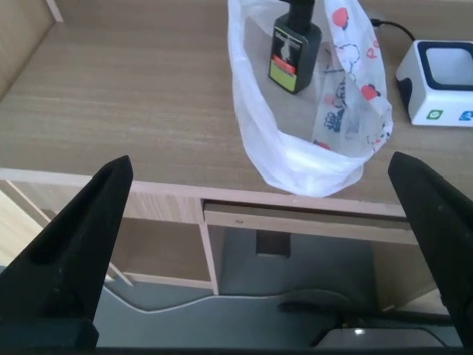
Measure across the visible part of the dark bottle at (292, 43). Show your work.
Physical span ≈ 6.3 cm
Endpoints: (273, 41), (317, 46)
Apparent span = √((317 - 273)² + (46 - 41)²) = 44 px
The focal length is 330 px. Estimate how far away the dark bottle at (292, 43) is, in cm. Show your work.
Depth = focal length × physical span / apparent span = 330 × 6.3 / 44 = 47.2 cm
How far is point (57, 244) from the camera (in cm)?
8.9
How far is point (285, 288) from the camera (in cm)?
107.3
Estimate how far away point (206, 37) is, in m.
0.598
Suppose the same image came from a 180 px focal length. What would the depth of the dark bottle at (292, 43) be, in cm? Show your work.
Depth = focal length × physical span / apparent span = 180 × 6.3 / 44 = 25.8 cm
